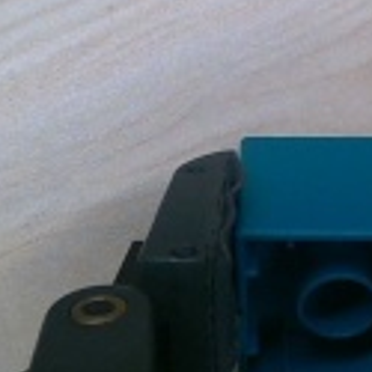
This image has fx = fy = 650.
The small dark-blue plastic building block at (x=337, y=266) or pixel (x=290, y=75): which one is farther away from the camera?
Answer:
Pixel (x=290, y=75)
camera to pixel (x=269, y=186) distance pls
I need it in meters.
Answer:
0.090 meters
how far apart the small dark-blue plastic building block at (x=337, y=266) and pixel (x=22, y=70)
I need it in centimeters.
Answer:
7.7 centimeters
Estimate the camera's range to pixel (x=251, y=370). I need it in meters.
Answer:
0.091 meters
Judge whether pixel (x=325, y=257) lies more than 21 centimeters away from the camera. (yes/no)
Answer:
No
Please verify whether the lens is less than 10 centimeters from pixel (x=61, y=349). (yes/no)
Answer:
Yes
